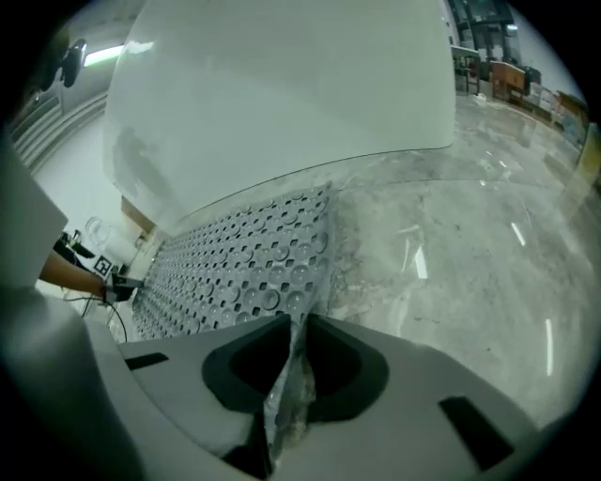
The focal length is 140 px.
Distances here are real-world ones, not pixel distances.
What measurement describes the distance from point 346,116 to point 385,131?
0.076 metres

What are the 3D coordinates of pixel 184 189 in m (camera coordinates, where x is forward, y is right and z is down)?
(0.438, -0.445, -0.207)

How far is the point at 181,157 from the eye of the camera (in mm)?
325

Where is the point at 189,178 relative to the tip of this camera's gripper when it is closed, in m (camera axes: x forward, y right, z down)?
(0.288, -0.379, -0.276)

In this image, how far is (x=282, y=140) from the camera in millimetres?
263

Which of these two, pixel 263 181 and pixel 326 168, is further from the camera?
pixel 263 181

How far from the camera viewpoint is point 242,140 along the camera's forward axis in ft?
0.902

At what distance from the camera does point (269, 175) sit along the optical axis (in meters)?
0.343

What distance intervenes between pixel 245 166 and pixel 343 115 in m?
0.260

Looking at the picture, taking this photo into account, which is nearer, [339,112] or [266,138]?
[339,112]

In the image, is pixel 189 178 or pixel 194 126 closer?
pixel 194 126

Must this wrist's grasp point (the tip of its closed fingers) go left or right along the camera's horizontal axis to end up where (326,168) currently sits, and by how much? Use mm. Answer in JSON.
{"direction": "right", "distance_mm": 59}

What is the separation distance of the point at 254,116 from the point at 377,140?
0.810 ft

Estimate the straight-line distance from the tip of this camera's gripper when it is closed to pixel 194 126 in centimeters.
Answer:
45.4

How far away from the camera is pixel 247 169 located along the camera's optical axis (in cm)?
34.0

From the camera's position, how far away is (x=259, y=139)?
0.268 metres

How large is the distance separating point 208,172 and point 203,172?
2.4 centimetres

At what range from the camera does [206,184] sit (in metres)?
0.407

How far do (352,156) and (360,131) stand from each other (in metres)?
0.050

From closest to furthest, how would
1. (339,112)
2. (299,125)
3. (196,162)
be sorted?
1. (339,112)
2. (299,125)
3. (196,162)

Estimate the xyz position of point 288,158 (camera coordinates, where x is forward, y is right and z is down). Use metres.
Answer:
(0.295, -0.027, -0.193)

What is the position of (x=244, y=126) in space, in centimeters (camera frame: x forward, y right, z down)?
(24.6, -12.2, -25.4)

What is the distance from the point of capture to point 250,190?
0.376 meters

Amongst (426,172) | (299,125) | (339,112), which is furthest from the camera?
(299,125)

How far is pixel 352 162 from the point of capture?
249 millimetres

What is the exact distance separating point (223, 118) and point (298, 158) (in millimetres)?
197
